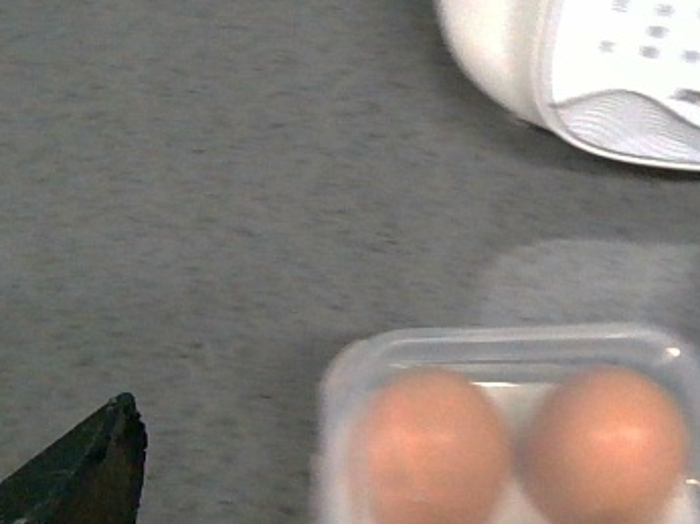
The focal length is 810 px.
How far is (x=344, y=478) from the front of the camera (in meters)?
0.190

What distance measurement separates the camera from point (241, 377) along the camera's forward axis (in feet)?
0.896

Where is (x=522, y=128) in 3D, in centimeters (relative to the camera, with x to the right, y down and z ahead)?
(8.0, -6.1, 36.6)

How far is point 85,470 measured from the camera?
0.085m

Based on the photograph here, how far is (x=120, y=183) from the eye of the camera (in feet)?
1.091

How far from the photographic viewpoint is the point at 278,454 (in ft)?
0.836

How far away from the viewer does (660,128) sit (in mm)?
305

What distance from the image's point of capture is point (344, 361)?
21.1 cm

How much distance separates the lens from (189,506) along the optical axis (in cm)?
24.3

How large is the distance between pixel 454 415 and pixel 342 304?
10.6 cm

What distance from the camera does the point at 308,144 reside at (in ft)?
1.157

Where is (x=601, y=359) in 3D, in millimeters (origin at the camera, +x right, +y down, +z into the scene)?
(66, 25, 208)

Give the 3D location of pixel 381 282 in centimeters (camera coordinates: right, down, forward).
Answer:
(1.2, 0.8, 30.2)

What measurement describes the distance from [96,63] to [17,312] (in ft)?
0.485

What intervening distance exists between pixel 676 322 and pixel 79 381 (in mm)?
214

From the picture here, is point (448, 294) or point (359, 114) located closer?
point (448, 294)

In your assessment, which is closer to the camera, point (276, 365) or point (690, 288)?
point (276, 365)

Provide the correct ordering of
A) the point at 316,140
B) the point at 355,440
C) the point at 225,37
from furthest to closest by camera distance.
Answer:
1. the point at 225,37
2. the point at 316,140
3. the point at 355,440

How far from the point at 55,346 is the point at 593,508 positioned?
0.600 ft

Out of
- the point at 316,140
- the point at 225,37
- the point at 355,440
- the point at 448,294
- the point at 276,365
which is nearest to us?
the point at 355,440

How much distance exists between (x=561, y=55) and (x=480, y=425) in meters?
0.152

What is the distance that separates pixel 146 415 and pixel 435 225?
0.435 feet

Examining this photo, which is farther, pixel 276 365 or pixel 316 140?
pixel 316 140
